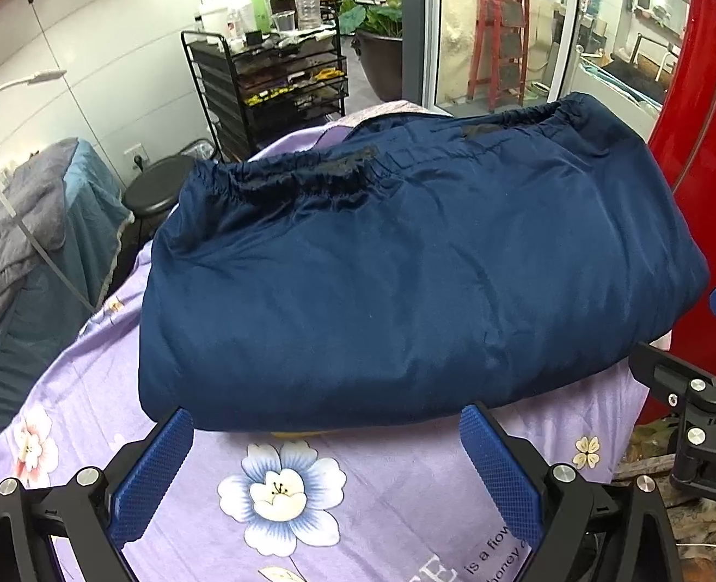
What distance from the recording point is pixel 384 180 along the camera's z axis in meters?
0.31

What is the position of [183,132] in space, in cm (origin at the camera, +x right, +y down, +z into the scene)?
(-76.9, -73.6, 123.8)

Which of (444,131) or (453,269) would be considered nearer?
(453,269)

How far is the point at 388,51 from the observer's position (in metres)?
1.88

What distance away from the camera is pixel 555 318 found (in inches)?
8.56

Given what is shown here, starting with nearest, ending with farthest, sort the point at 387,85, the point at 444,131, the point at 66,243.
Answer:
the point at 444,131 → the point at 66,243 → the point at 387,85

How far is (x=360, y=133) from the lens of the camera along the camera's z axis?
426mm

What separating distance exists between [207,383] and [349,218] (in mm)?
189

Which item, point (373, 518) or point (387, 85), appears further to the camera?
point (387, 85)

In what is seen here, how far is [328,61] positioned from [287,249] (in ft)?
2.90

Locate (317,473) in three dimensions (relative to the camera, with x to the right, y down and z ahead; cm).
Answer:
(-4.1, 19.6, 31.8)

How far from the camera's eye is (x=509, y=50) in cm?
174.5

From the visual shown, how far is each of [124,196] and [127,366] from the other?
900 mm

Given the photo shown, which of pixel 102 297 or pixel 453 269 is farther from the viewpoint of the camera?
pixel 102 297

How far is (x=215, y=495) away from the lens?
12.17 inches

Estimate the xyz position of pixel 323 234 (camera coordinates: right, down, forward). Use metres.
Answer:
(-0.030, -0.049, 0.286)

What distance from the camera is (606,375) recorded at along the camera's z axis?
1.028 ft

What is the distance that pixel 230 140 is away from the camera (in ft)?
3.57

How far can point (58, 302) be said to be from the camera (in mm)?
659

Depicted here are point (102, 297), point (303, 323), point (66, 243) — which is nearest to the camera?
point (303, 323)

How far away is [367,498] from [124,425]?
0.34m

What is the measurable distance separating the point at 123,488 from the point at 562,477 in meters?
0.11

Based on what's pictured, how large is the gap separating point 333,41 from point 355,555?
3.818 ft
